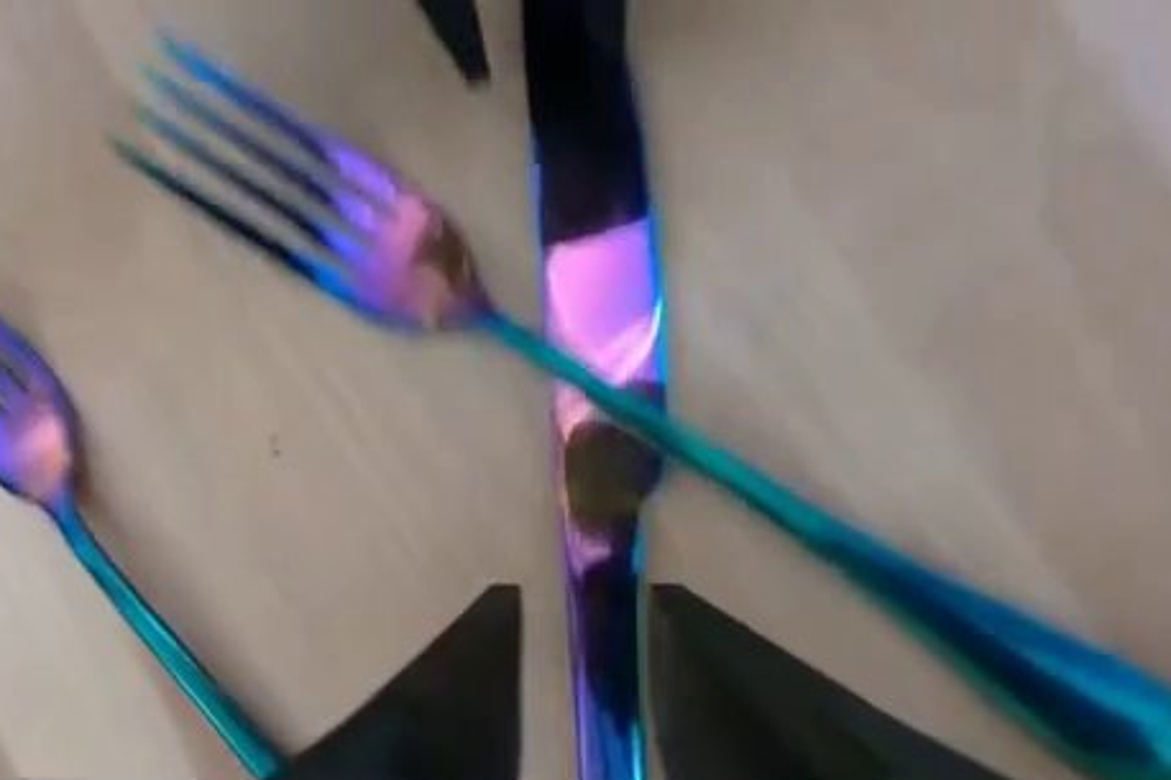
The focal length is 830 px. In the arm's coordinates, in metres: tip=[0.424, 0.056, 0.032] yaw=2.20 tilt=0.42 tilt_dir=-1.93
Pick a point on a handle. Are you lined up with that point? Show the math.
Handle: at (599, 691)
Going straight down, the gripper lands at: (617, 572)
Gap right in the picture ≈ -0.003 m
Gap up in the picture ≈ -0.020 m
Picture right, in the arm's axes = (cos(yaw), sin(yaw)) = (cos(2.20), sin(2.20)) = (-0.589, 0.808)
Picture up, in the arm's axes = (-sin(yaw), cos(yaw)) = (-0.808, -0.589)
Move = gap right × picture right + gap up × picture up = -0.003 × (-0.589, 0.808) + (-0.020) × (-0.808, -0.589) = (0.018, 0.009) m
New position = tip + move = (0.424, 0.056) + (0.018, 0.009) = (0.442, 0.065) m
Distance to move = √(0.018² + 0.009²) = 0.02012 m
Lined up (within 0.02 m)? 0.02012 ≥ 0.02, so no
